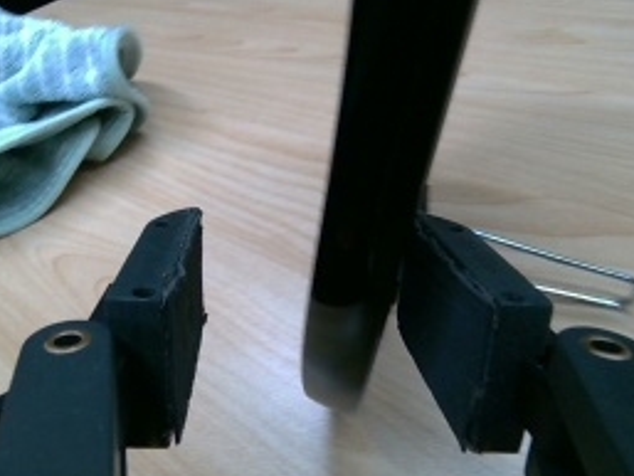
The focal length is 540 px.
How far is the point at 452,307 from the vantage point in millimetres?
85

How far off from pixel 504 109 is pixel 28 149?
0.243 metres

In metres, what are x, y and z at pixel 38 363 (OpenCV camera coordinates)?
(-0.034, 0.015, 0.062)

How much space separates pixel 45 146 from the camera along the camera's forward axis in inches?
10.17

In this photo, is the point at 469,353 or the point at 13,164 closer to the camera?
the point at 469,353

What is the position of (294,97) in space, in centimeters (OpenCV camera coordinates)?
(-1.4, -8.3, 31.7)

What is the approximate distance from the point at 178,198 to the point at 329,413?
13.4 centimetres

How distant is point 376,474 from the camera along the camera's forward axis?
5.78 inches

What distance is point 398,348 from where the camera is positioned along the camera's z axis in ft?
0.581

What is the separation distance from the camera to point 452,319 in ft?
0.281

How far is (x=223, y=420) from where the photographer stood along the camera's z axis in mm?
162

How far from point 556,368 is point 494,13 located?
36.2cm

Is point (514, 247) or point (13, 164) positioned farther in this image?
point (13, 164)

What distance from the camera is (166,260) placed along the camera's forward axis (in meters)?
0.084

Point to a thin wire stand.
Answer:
(558, 272)

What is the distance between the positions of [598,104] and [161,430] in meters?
0.272

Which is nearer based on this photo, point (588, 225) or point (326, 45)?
point (588, 225)

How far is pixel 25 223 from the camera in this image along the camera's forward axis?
9.63 inches
